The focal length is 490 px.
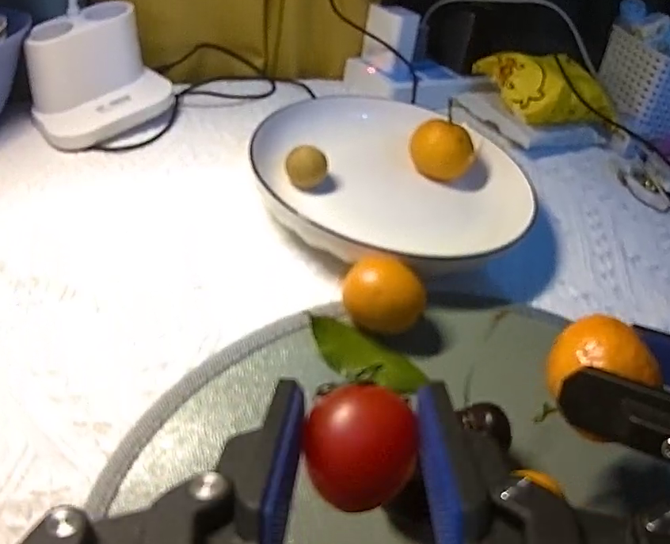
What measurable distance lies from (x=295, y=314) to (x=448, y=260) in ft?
0.25

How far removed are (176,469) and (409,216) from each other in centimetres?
19.5

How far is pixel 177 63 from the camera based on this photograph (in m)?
0.38

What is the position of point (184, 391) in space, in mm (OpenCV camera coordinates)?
(-61, 47, 184)

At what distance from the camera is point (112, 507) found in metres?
0.14

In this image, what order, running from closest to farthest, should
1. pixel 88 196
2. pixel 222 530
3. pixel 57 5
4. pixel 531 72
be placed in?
pixel 222 530, pixel 88 196, pixel 57 5, pixel 531 72

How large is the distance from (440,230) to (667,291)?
0.568 ft

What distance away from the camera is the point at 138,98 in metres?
0.32

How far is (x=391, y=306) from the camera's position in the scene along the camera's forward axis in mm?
205

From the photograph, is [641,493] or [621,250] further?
[621,250]

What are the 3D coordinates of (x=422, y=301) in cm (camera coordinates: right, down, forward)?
(3.9, 1.3, 21.2)

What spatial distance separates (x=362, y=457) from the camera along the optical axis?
109 millimetres

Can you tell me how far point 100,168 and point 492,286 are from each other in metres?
0.25

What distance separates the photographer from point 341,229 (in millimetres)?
266

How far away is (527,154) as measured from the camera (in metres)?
0.39

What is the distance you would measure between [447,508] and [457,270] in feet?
0.57

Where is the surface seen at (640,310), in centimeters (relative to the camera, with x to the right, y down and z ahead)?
(19.4, 2.4, 26.5)

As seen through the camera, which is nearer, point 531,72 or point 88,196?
point 88,196

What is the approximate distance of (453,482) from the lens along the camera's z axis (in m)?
0.08

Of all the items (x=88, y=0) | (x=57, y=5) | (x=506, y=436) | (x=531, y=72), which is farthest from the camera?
(x=531, y=72)

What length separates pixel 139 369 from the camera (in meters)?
0.19

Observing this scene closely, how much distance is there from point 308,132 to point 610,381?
0.26 meters

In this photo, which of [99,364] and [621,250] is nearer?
[99,364]
